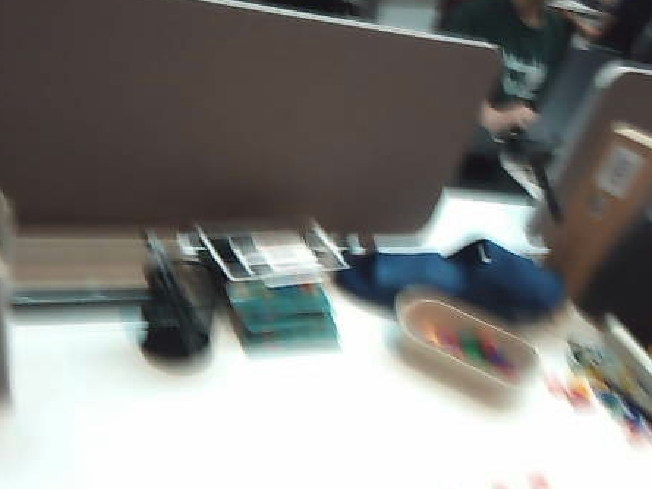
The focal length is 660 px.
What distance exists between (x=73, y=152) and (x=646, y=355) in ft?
2.557

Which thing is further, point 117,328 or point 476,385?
point 476,385

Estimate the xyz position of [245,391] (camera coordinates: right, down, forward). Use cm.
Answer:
(-8.9, 16.3, 72.5)

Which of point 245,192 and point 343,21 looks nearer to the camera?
point 343,21

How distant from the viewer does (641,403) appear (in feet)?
2.895

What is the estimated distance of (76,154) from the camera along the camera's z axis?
0.786 m

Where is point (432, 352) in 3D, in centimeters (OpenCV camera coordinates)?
(13.2, 13.3, 81.7)

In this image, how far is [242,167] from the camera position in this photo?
0.878 metres

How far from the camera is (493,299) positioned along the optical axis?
0.912m

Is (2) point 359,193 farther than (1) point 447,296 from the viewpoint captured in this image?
Yes

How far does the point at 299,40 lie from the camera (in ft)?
2.640

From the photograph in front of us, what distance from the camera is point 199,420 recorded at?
0.669 m

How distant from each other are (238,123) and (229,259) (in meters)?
0.171

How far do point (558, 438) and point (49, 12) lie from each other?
73.8 cm

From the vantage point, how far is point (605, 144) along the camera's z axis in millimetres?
966

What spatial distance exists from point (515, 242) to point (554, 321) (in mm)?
237

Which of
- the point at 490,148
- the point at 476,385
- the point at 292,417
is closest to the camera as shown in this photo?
the point at 292,417

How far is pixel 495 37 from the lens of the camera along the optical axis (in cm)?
190.3

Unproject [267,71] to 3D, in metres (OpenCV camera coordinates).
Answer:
(-0.071, -0.208, 0.812)

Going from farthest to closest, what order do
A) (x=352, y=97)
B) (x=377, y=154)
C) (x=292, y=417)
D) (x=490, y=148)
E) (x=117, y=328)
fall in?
1. (x=490, y=148)
2. (x=377, y=154)
3. (x=352, y=97)
4. (x=117, y=328)
5. (x=292, y=417)

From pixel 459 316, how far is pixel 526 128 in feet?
3.457

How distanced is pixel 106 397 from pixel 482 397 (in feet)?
1.471

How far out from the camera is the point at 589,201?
3.206ft
